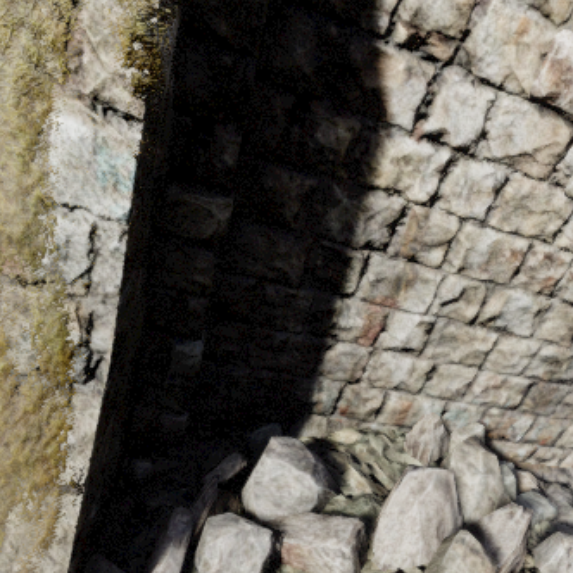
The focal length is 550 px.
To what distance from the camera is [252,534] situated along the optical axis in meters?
3.34

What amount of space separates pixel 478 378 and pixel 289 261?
2.03 metres

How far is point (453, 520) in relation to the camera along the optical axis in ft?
12.2

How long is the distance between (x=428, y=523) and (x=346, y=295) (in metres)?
1.71

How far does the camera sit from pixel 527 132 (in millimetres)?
3333

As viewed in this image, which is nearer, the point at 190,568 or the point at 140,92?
the point at 140,92

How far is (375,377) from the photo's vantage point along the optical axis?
4488 millimetres

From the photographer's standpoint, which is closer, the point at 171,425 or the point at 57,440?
the point at 57,440

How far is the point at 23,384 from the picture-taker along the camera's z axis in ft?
8.84

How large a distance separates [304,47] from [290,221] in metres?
1.02

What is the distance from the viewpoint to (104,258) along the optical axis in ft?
8.13

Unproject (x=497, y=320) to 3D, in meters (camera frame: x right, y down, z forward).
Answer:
(1.70, 0.27, 4.18)

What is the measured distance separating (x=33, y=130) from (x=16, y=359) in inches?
43.2

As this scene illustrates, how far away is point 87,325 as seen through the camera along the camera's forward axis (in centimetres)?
264

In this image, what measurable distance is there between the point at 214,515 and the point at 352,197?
230 cm

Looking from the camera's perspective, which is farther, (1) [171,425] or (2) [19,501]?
(1) [171,425]

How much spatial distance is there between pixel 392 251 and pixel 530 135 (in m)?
1.15

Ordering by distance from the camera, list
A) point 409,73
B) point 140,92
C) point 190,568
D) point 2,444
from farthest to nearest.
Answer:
point 190,568 → point 409,73 → point 2,444 → point 140,92

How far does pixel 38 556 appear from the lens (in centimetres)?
276

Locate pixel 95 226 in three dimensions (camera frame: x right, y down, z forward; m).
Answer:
(-0.73, -0.22, 2.42)

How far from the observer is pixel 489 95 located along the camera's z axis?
10.5 feet

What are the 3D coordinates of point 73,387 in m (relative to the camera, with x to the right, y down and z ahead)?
(-0.94, 0.48, 2.71)

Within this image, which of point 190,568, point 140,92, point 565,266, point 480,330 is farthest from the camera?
point 480,330
